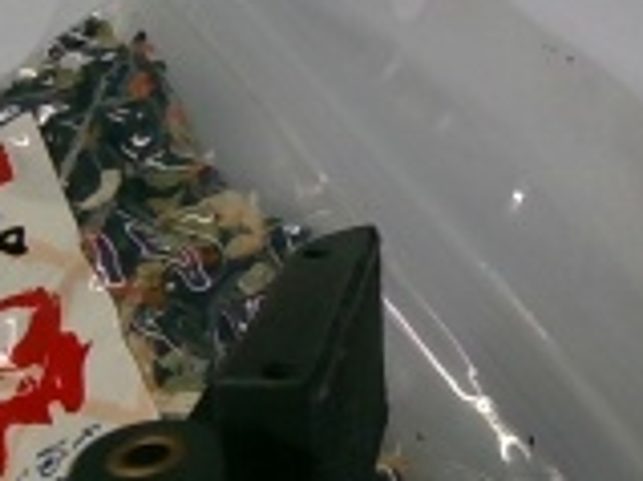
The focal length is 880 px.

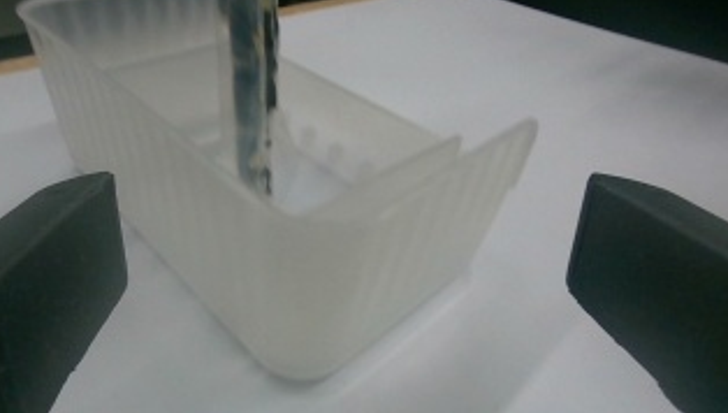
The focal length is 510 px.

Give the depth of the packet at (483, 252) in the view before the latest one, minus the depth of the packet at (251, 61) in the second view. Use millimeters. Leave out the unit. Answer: -44
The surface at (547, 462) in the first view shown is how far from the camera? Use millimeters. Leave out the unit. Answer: 89
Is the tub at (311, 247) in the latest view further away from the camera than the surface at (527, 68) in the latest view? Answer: no
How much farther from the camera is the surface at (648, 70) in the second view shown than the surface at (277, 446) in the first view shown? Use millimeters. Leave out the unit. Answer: 476
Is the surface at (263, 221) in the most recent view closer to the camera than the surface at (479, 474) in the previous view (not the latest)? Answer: no
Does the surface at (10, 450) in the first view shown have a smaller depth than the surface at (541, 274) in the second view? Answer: yes
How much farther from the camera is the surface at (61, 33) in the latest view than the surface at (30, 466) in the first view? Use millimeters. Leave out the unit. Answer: 130
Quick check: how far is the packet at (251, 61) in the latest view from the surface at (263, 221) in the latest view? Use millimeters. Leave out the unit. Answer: 53
